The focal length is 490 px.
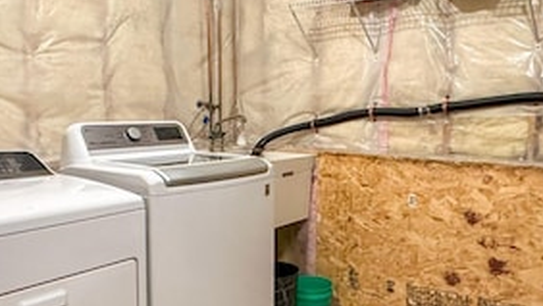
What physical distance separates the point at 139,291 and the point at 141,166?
49 cm

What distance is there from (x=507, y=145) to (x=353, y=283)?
1.08m

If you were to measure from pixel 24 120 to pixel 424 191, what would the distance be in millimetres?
1903

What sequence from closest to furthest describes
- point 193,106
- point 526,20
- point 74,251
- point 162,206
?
point 74,251 → point 162,206 → point 526,20 → point 193,106

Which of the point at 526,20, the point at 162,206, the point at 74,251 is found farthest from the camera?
the point at 526,20

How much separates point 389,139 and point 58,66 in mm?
1684

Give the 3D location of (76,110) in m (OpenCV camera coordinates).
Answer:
(-0.95, -0.21, 2.40)

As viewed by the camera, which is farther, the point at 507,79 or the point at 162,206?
the point at 507,79

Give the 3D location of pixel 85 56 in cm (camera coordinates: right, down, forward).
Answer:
(-91, -47, 242)

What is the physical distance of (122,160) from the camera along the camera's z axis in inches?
81.9

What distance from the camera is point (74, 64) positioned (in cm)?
237

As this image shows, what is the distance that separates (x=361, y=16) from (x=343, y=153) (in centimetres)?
74

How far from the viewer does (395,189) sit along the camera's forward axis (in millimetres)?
2519

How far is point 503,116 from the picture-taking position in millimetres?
2242

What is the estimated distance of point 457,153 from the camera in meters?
2.38

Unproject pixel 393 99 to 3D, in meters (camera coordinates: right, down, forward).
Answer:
(0.64, -0.28, 2.58)

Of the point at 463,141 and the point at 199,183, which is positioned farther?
the point at 463,141

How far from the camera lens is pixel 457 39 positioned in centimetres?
236

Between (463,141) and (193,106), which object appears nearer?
(463,141)

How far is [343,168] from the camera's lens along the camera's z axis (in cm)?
271

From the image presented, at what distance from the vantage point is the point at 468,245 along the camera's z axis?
7.54 feet

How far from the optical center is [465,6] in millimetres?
2325

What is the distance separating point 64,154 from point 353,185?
1458 mm
